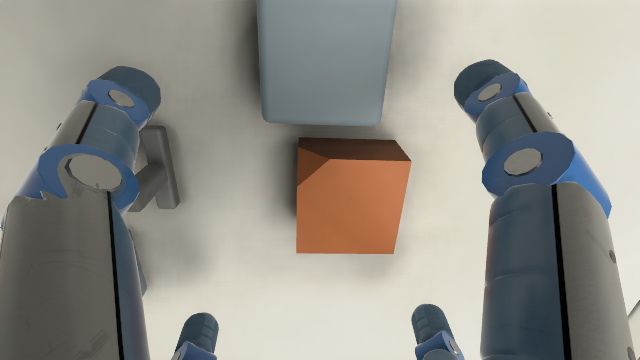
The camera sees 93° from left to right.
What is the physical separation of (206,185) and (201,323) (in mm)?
71

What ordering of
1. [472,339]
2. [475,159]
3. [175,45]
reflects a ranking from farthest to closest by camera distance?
1. [472,339]
2. [475,159]
3. [175,45]

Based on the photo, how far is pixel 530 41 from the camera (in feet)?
0.455

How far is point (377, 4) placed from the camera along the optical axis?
105 mm

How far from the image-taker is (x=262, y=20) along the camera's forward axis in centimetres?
10.6

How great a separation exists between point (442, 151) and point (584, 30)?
8.0 centimetres

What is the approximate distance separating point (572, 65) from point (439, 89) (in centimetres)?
6.3

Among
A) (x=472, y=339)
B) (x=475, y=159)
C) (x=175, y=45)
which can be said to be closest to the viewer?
(x=175, y=45)

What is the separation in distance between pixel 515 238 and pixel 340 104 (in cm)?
8.3

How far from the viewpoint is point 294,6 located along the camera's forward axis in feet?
0.342

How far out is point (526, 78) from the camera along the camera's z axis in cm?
14.6

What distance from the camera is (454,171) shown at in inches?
6.59

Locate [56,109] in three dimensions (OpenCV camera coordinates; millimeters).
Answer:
(-125, -33, 144)

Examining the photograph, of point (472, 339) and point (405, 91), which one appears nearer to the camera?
point (405, 91)

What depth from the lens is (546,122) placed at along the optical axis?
2.67 inches

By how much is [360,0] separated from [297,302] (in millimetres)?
182

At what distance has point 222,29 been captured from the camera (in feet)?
0.431

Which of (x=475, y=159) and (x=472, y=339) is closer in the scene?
(x=475, y=159)

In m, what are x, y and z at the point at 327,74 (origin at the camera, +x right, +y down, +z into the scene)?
(0.003, -0.040, 0.115)

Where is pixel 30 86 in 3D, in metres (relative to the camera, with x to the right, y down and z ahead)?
(-0.133, -0.043, 0.139)

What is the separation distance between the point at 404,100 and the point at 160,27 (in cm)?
11.5

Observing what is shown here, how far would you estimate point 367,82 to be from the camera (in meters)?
0.117

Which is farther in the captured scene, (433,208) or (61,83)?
(433,208)
